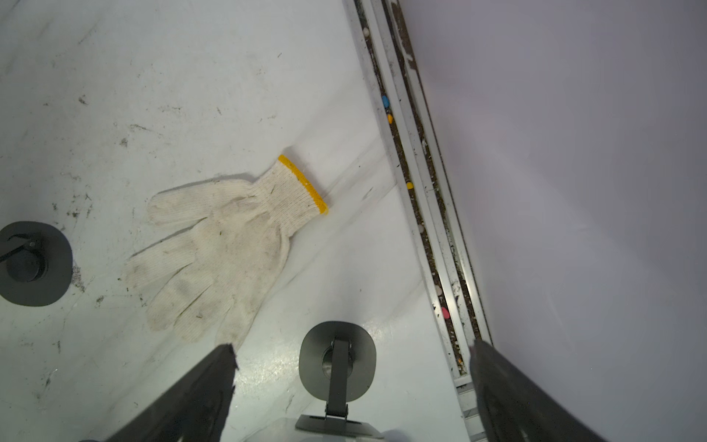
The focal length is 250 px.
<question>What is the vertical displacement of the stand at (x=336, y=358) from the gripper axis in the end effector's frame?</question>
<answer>In the wrist camera image, the vertical offset of the stand at (x=336, y=358) from the gripper's pointing line is 13.2 centimeters down.</answer>
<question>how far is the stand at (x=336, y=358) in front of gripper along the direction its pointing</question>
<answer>The forward distance from the fingertips along the tool axis to the stand at (x=336, y=358) is 9.3 centimeters.</answer>
